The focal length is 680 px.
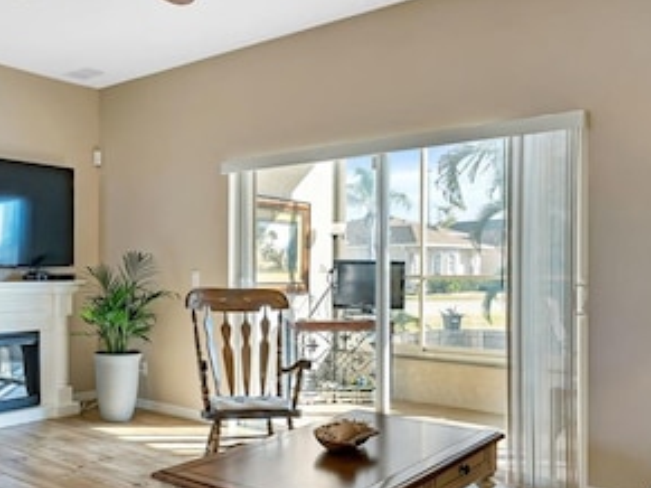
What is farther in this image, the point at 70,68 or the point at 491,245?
the point at 70,68

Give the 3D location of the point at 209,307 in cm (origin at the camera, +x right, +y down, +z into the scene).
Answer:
(-74, 40, 416)

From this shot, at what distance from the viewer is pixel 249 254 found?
5.06 m

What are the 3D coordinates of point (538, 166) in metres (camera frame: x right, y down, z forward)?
(1.08, -0.39, 3.74)

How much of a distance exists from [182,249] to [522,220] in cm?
267

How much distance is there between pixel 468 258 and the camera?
4122mm

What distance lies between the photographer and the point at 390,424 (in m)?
2.89

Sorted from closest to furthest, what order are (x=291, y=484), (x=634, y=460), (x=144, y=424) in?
(x=291, y=484)
(x=634, y=460)
(x=144, y=424)

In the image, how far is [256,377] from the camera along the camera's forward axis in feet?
13.7

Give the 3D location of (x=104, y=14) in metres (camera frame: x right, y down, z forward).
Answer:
(-1.41, -1.44, 4.23)

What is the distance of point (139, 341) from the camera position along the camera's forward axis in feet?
18.0

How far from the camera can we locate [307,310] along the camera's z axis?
4.86 m

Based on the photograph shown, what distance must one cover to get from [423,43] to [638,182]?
1.46m

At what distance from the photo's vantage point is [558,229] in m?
3.67

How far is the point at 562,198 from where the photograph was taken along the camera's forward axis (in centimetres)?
367

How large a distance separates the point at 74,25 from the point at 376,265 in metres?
2.52

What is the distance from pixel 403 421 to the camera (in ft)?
9.59

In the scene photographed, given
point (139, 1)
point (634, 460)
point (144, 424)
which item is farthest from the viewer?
point (144, 424)

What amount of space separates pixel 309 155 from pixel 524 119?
55.6 inches

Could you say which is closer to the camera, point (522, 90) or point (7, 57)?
point (522, 90)

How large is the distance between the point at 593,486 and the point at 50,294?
393cm

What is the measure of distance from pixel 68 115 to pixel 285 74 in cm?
208
